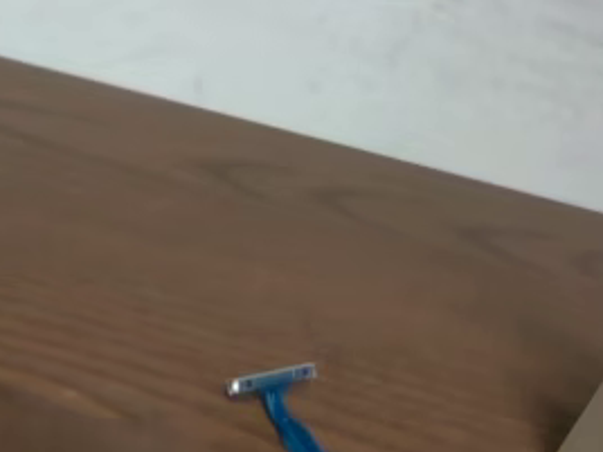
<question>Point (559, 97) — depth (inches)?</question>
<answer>23.4 in</answer>
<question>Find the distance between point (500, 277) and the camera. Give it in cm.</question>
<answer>50.2 cm</answer>
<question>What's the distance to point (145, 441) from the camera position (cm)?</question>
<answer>30.9 cm</answer>
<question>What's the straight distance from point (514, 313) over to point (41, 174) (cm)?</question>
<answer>31.5 cm</answer>
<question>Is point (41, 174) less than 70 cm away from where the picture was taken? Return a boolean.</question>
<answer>True</answer>
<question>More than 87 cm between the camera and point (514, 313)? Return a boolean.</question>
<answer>False</answer>
